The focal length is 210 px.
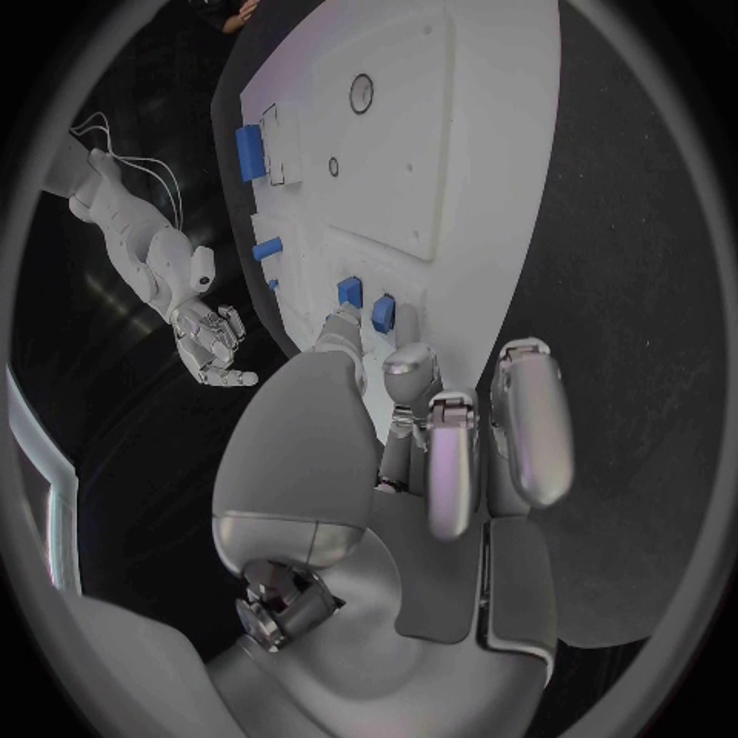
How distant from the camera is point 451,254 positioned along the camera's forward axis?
11.3 centimetres

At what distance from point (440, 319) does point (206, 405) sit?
95.9 centimetres

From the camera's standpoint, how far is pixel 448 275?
12.1 centimetres

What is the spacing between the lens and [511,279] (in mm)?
93

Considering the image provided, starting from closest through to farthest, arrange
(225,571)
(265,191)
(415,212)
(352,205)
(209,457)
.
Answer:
(415,212) < (352,205) < (265,191) < (225,571) < (209,457)

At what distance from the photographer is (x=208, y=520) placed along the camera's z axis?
496 mm

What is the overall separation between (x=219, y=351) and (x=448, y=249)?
0.913ft

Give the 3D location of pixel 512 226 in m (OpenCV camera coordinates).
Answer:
(0.069, -0.057, 0.080)

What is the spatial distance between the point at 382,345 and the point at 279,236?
0.186m

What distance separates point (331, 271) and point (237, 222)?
1.291 feet

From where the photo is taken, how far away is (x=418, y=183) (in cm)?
9.8

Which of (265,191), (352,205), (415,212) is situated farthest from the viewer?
(265,191)

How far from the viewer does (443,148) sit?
8.1 cm

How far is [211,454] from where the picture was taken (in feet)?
1.990

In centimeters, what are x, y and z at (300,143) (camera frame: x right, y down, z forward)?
(-6.8, -17.4, 14.8)

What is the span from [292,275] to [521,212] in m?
0.262

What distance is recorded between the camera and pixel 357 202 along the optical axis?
134mm

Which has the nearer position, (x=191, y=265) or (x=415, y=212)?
(x=415, y=212)

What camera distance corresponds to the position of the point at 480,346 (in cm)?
12.6

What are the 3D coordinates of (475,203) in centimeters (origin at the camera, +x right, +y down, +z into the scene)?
(5.4, -7.0, 8.8)

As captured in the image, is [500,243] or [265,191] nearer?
[500,243]

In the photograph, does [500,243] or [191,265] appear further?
[191,265]

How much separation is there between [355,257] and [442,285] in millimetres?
74
